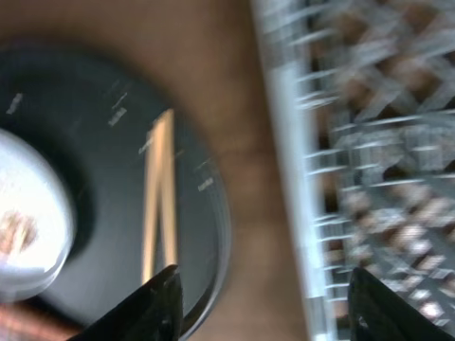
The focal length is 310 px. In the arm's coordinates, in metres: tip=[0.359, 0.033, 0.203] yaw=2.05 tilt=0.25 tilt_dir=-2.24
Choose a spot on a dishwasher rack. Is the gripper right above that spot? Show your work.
Dishwasher rack: pixel (418, 85)
Going straight down, the gripper lands at: (284, 161)
Offset right in the image ≈ 0.113 m
Offset up in the image ≈ 0.071 m
Image right, in the arm's axes = (cos(yaw), sin(yaw)) = (cos(2.05), sin(2.05)) = (-0.461, 0.887)
Image up, in the arm's axes = (-sin(yaw), cos(yaw)) = (-0.887, -0.461)
Move = offset right × image right + offset up × image up = 0.113 × (-0.461, 0.887) + 0.071 × (-0.887, -0.461) = (-0.115, 0.068) m
Goal = tip + move = (0.359, 0.033) + (-0.115, 0.068) = (0.244, 0.101) m
Length of the move = √((-0.115)² + 0.068²) = 0.134 m
Lined up (within 0.02 m)? 0.134 ≥ 0.02, so no
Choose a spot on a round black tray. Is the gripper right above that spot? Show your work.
Round black tray: pixel (51, 93)
Going straight down, the gripper lands at: (284, 161)
Offset right in the image ≈ -0.238 m
Offset up in the image ≈ 0.066 m
Image right, in the arm's axes = (cos(yaw), sin(yaw)) = (cos(2.05), sin(2.05)) = (-0.461, 0.887)
Image up, in the arm's axes = (-sin(yaw), cos(yaw)) = (-0.887, -0.461)
Move = offset right × image right + offset up × image up = -0.238 × (-0.461, 0.887) + 0.066 × (-0.887, -0.461) = (0.051, -0.242) m
Goal = tip + move = (0.359, 0.033) + (0.051, -0.242) = (0.410, -0.209) m
Length of the move = √(0.051² + (-0.242)²) = 0.247 m
Lined up (within 0.02 m)? 0.247 ≥ 0.02, so no
